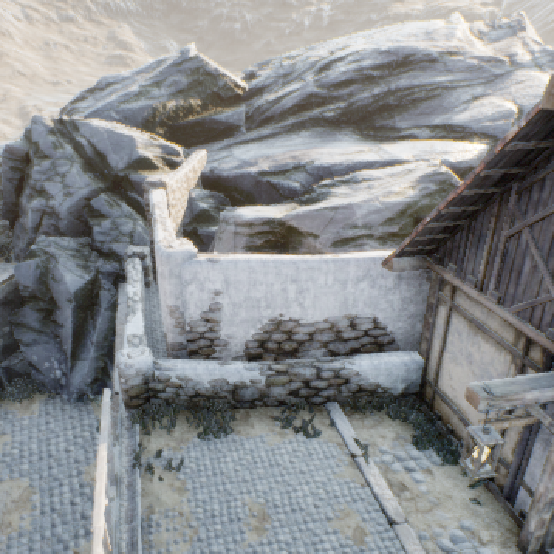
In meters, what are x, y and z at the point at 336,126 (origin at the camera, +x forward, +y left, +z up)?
(21.33, -2.29, 6.09)

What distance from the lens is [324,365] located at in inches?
385

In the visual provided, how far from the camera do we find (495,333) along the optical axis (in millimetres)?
7855

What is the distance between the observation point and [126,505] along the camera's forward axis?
295 inches

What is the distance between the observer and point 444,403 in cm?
926

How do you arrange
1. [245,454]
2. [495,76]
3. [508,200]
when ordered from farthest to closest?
[495,76] > [245,454] > [508,200]

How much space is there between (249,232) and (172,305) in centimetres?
512

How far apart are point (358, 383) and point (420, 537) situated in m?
3.17

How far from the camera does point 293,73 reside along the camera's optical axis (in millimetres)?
24909

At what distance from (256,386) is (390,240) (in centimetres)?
533

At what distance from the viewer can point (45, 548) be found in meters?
10.2

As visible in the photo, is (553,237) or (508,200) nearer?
(553,237)

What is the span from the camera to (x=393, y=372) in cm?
986

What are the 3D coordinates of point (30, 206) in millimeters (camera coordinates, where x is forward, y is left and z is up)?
(16667, 8700, 2476)

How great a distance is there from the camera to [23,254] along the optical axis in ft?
53.8

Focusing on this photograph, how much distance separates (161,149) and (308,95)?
283 inches

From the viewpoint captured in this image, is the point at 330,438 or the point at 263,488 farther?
the point at 330,438

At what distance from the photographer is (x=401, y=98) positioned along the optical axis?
21.2 metres

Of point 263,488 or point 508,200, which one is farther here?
point 263,488

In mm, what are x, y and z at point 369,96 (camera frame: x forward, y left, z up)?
(21304, -3546, 7177)

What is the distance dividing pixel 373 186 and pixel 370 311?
16.9ft

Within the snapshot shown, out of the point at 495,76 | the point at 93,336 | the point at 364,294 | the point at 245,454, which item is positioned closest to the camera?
the point at 245,454

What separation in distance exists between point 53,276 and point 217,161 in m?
8.06
